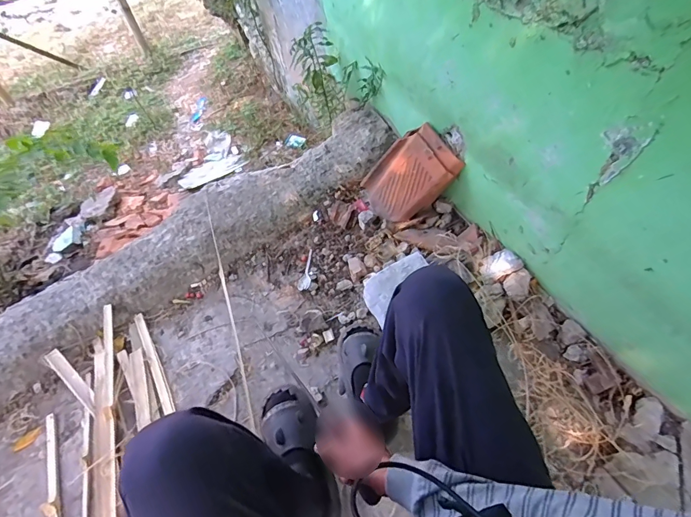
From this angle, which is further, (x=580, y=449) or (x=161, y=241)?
(x=161, y=241)

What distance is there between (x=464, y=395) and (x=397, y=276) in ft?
1.859

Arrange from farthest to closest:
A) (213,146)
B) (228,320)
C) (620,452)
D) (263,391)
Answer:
(213,146) > (228,320) > (263,391) > (620,452)

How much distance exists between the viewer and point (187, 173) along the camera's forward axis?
224.2cm

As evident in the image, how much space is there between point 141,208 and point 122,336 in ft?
3.375

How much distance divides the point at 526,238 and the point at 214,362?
90.1cm

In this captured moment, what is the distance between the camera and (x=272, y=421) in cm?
86.9

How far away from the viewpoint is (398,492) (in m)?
0.544

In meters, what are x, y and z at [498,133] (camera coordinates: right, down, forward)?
(0.370, -0.303, 0.941)

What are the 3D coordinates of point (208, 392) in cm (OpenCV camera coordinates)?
(-35.6, 34.7, 108.8)

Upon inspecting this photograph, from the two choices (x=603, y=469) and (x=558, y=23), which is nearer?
(x=558, y=23)

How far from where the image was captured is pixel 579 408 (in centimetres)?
93.5

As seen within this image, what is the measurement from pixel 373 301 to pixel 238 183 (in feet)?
2.265

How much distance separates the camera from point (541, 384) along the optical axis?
97.4 centimetres

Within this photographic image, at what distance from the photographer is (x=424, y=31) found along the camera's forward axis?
1003 mm

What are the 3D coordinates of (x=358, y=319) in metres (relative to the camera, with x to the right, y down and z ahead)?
(0.037, 0.169, 1.141)

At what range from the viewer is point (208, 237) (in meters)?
1.287

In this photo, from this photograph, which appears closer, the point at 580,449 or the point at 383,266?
the point at 580,449

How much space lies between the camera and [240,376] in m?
1.100

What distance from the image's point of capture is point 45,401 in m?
1.121

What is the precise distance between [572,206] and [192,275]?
41.94 inches

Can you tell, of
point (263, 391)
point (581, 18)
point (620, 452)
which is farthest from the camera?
point (263, 391)

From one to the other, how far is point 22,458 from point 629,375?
58.23 inches
